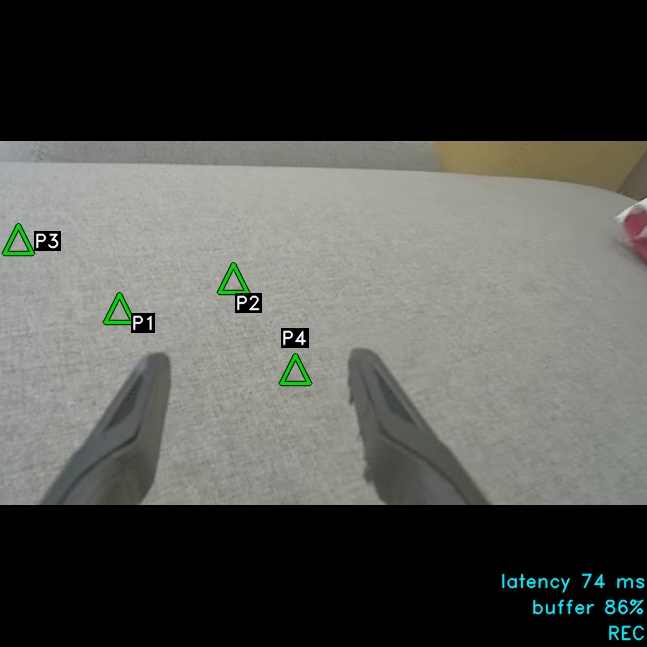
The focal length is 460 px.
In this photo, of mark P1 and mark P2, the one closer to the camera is mark P1.
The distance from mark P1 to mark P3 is sixty-eight millimetres.
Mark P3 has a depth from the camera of one hundred eighty-nine millimetres.
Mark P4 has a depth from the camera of one hundred seventy-four millimetres.
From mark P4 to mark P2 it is sixty millimetres.
